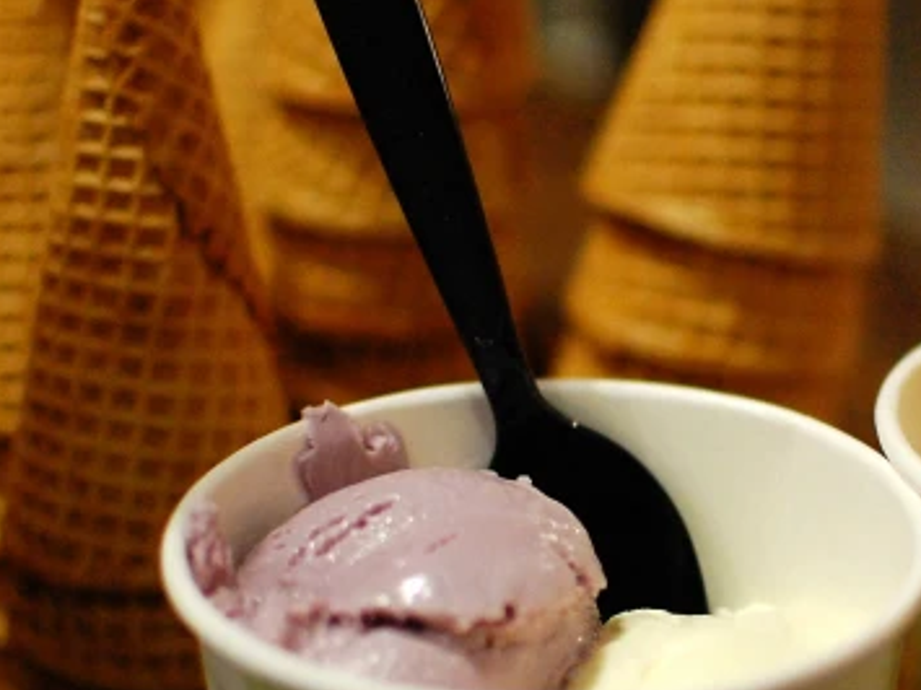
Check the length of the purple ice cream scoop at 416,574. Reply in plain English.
It measures roughly 54 millimetres.

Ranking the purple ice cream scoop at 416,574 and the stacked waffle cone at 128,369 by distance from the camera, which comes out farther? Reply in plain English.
Probably the stacked waffle cone.

